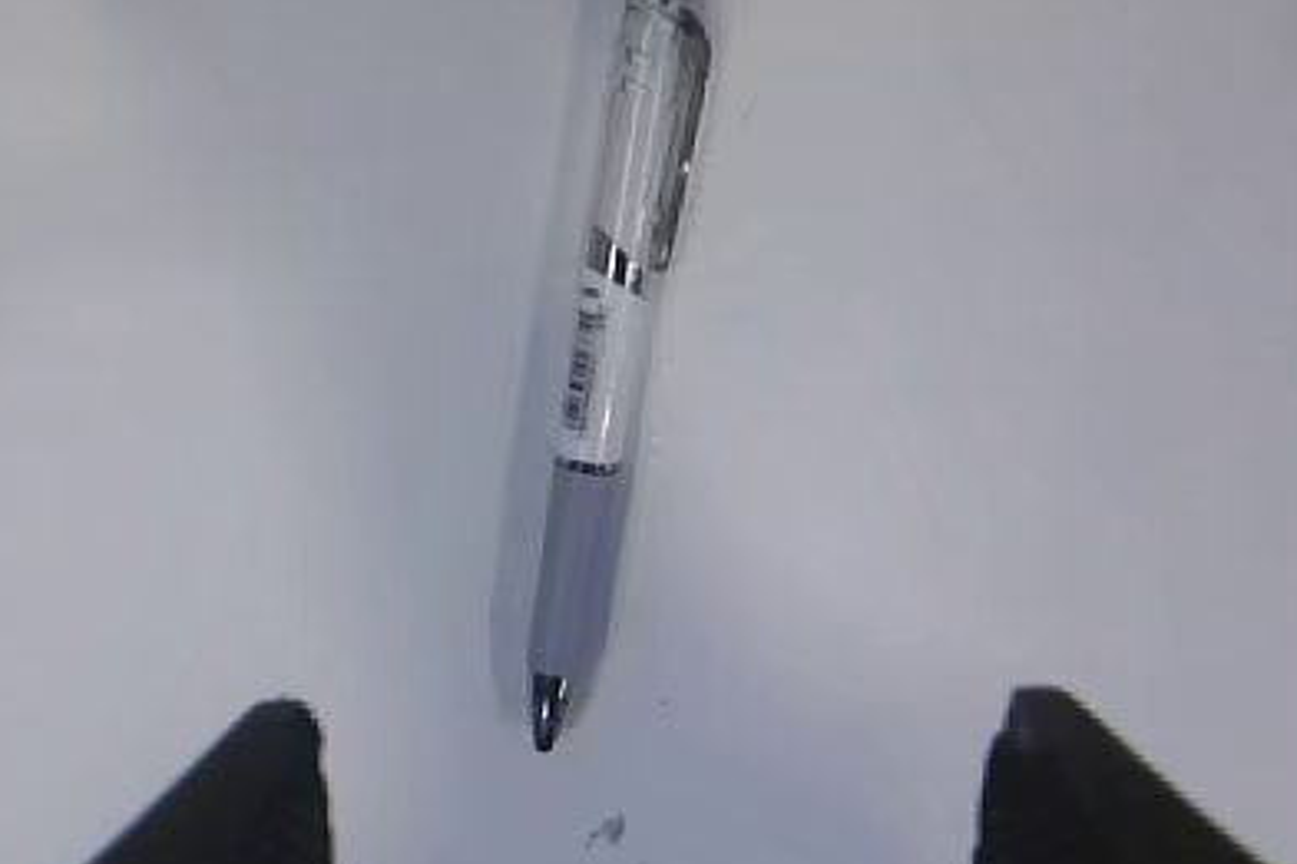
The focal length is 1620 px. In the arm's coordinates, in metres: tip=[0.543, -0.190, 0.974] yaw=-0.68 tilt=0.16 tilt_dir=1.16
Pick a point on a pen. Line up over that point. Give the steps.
Pen: pixel (663, 51)
Going straight down, the gripper lands at: (667, 281)
Error right in the picture ≈ -0.001 m
Error up in the picture ≈ 0.039 m
Picture right, in the arm's axes = (cos(yaw), sin(yaw)) = (cos(-0.68), sin(-0.68)) = (0.778, -0.629)
Picture up, in the arm's axes = (-sin(yaw), cos(yaw)) = (0.629, 0.778)
Move = error right * picture right + error up * picture up = -0.001 * (0.778, -0.629) + 0.039 * (0.629, 0.778) = (0.024, 0.031) m
Target = tip + move = (0.543, -0.190) + (0.024, 0.031) = (0.567, -0.159) m
Length of the move = sqrt(0.024^2 + 0.031^2) = 0.039 m
Lined up before moving (within 0.02 m)? 0.039 >= 0.02, so no
